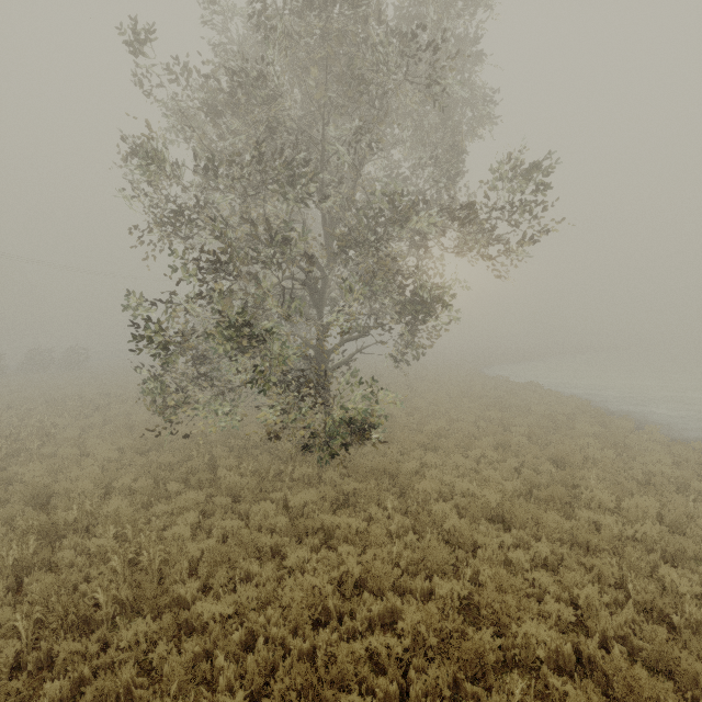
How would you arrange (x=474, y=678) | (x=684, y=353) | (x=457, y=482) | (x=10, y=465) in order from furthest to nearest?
(x=684, y=353) → (x=10, y=465) → (x=457, y=482) → (x=474, y=678)

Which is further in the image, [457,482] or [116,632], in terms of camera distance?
[457,482]

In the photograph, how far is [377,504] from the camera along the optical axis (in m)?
8.62

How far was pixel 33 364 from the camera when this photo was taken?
32781mm

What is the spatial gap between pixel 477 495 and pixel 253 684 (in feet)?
20.0

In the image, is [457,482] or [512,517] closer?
[512,517]

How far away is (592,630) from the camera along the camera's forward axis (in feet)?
16.4

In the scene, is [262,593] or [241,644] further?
[262,593]

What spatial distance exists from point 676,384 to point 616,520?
28.7m

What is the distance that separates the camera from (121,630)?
199 inches

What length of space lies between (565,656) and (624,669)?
64 cm

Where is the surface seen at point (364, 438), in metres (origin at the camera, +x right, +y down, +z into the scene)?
(0.33, 2.08, 8.37)

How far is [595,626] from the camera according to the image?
4988 mm

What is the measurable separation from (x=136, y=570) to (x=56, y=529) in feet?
8.08

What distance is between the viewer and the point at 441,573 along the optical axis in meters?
6.54

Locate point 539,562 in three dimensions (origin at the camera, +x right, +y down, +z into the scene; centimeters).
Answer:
(360, 404, 672)

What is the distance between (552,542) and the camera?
7066 mm

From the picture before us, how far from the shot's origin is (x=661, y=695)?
380 cm

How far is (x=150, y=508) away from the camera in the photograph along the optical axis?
821 cm

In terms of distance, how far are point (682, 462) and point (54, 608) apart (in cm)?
1548

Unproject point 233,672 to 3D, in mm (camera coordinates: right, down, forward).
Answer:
(-1443, 3941, 4297)

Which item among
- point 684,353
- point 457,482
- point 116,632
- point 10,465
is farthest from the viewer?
point 684,353

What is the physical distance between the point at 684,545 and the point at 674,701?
399 cm
